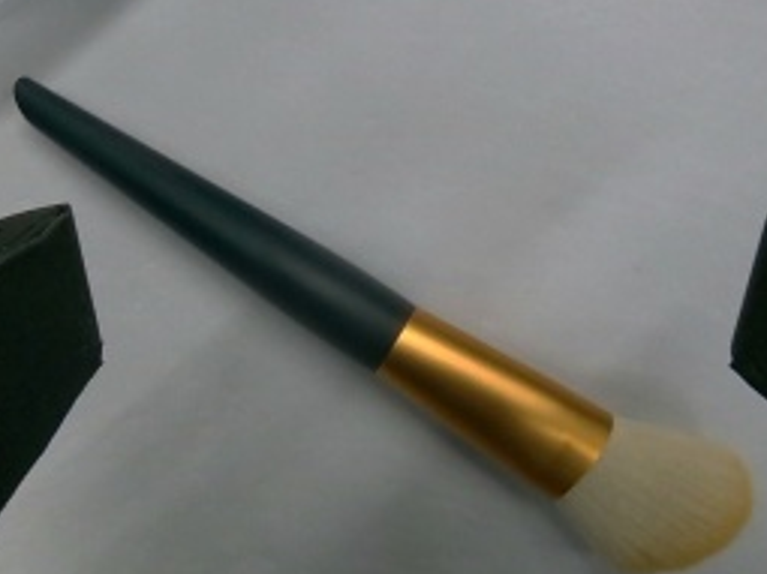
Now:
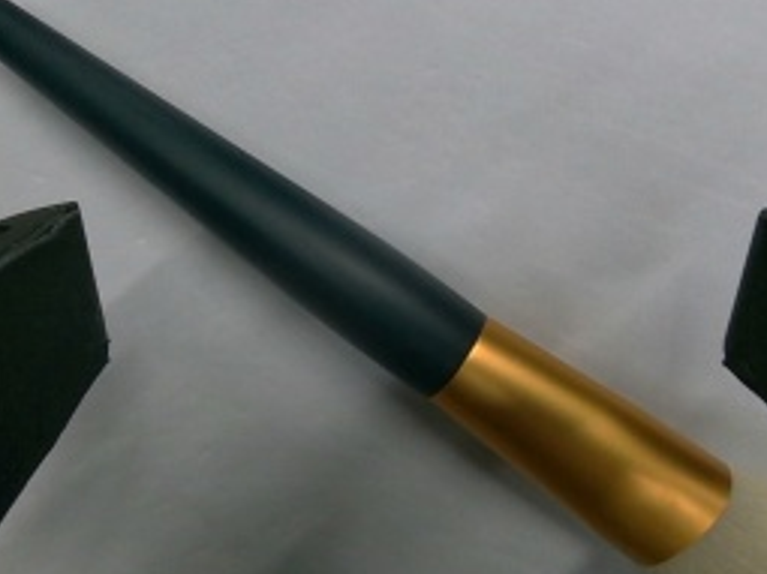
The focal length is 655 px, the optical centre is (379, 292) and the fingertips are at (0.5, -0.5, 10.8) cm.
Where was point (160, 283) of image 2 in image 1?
[168, 296]
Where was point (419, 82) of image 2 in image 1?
[361, 130]
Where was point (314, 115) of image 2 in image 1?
[280, 160]
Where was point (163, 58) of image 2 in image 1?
[164, 123]
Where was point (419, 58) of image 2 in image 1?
[361, 111]
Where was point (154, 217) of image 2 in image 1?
[161, 245]
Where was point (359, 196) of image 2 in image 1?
[318, 220]
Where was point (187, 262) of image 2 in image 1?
[187, 277]
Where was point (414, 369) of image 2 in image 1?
[359, 349]
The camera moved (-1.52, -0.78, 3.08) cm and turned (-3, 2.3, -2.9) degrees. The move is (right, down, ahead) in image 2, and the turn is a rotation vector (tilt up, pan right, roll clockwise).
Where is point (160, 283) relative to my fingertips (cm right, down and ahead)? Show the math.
Same point in image 1: (168, 296)
Lens distortion: small
Corrected for the turn = (168, 296) rotated by (3, -2.3, 2.9) degrees = (139, 250)
Parallax in y = 250 − 283 = -33 px
Pixels from centre = 250 − 292 = -42 px
Depth = (focal length × move down − pixels from centre × move ahead) ÷ parallax = (655 × (-0.78) − (-42) × 3.08) ÷ (-33) = (-510.9 − (-129.36)) ÷ (-33) = -381.54 ÷ (-33) = 11.6 cm
Right of the camera = (x − centre x) × depth ÷ focal length = (160 − 379) × 11.6 ÷ 655 = -3.9 cm
Down from the camera = (y − centre y) × depth ÷ focal length = (283 − 292) × 11.6 ÷ 655 = -0.2 cm
Offset = (right, down, depth) − fingertips = (-3.9, -0.2, 11.6) − (0.5, -0.5, 10.8) = (-4.4, 0.3, 0.8) cm
Between the fingers? maybe
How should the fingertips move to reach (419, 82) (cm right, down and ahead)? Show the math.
Same point in image 1: (361, 130)
Lens distortion: small
Corrected for the turn = (361, 130) rotated by (3, -2.3, 2.9) degrees = (343, 91)
Parallax in x = 343 − 419 = -76 px
Pixels from centre = 343 − 379 = -36 px
Depth = (focal length × move right − pixels from centre × move ahead) ÷ parallax = (655 × (-1.52) − (-36) × 3.08) ÷ (-76) = (-995.6 − (-110.88)) ÷ (-76) = -884.72 ÷ (-76) = 11.6 cm
Right of the camera = (x − centre x) × depth ÷ focal length = (419 − 379) × 11.6 ÷ 655 = 0.7 cm
Down from the camera = (y − centre y) × depth ÷ focal length = (82 − 292) × 11.6 ÷ 655 = -3.7 cm
Offset = (right, down, depth) − fingertips = (0.7, -3.7, 11.6) − (0.5, -0.5, 10.8) = (0.2, -3.2, 0.8) cm
Between the fingers? no
